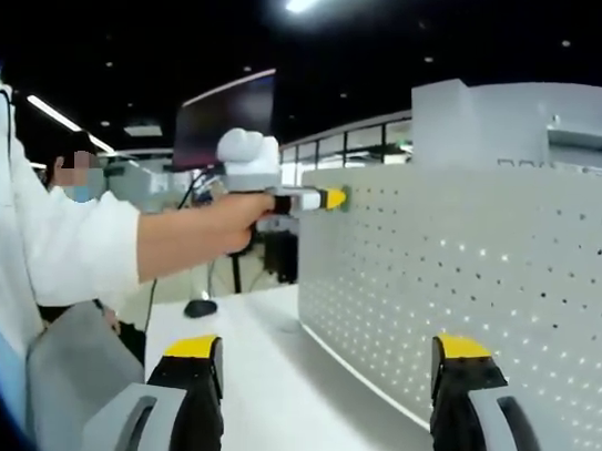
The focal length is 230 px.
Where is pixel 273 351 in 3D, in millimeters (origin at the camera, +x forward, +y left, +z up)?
(445, 64, -266)

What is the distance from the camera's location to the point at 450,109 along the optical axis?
208.2 centimetres

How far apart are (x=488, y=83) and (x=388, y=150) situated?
2203mm

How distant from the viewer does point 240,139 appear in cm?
24.8

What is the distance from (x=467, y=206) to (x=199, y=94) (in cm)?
109.1

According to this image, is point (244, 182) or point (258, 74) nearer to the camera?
point (244, 182)

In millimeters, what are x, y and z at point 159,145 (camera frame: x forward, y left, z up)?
(4767, 3522, 1935)

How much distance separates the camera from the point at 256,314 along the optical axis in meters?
0.60

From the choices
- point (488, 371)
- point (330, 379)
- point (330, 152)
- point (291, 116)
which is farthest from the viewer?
point (330, 152)

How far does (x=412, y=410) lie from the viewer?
245 millimetres

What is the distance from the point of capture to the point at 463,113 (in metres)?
1.96

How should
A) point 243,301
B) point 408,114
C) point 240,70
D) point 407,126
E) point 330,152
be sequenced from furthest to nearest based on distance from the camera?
point 330,152
point 407,126
point 408,114
point 240,70
point 243,301

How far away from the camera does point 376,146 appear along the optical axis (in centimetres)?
401.7

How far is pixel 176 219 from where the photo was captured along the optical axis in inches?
9.70

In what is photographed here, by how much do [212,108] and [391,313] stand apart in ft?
3.12

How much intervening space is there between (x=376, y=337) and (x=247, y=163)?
31.0cm

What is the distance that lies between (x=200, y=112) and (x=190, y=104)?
111 millimetres

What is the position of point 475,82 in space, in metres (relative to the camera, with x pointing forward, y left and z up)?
(1.810, -1.984, 1.732)

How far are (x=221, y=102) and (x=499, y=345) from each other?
3.418ft

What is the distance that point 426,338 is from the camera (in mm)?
241

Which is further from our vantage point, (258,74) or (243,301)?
(258,74)

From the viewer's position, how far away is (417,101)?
2.44 m
